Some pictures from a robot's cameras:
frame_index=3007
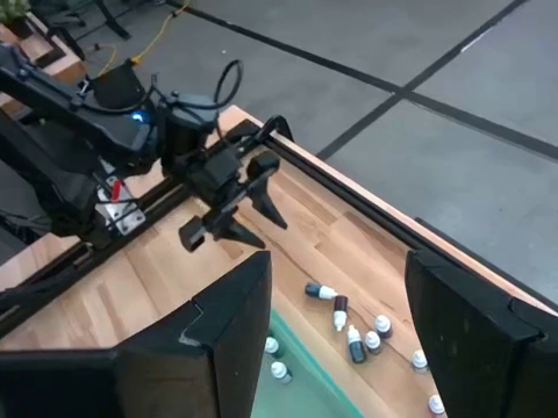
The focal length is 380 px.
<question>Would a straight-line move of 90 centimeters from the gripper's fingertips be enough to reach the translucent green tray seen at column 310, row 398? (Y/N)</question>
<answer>Y</answer>
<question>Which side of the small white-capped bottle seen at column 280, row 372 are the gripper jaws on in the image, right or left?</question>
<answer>Right</answer>
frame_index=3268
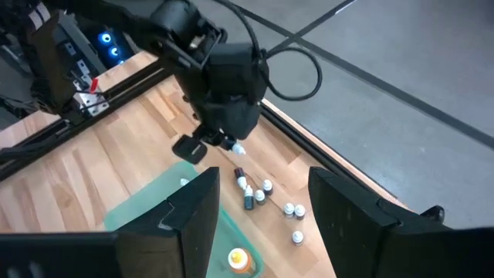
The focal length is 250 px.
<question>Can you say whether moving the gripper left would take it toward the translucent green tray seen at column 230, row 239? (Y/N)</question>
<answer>Y</answer>
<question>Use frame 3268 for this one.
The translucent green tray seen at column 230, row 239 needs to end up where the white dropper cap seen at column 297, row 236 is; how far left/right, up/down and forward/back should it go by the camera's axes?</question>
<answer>Right: 11.9 centimeters, up: 1.8 centimeters, back: 3.0 centimeters</answer>
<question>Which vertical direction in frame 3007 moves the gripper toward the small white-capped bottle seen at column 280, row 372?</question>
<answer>Down</answer>
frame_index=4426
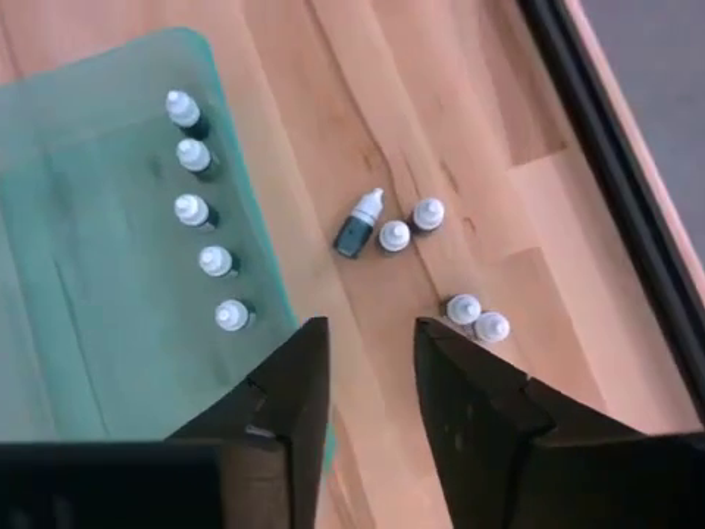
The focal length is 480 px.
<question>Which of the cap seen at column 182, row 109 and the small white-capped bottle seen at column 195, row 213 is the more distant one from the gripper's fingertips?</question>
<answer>The cap</answer>
